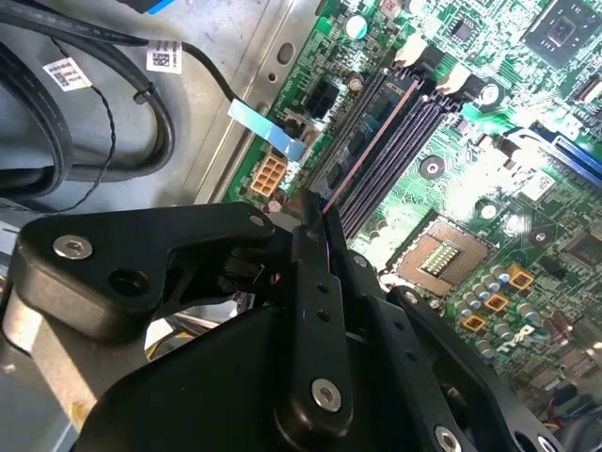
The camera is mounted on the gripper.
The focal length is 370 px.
which farther the surface at (203,363) vs the ram at (370,140) = The ram at (370,140)
the surface at (126,264) distance from viewpoint = 0.07 m
measured depth of the surface at (123,357) = 0.07 m
the surface at (241,159) distance to camera = 0.18 m
the surface at (545,268) depth (from camera) = 0.21 m
viewer distance to the surface at (508,122) = 0.17 m
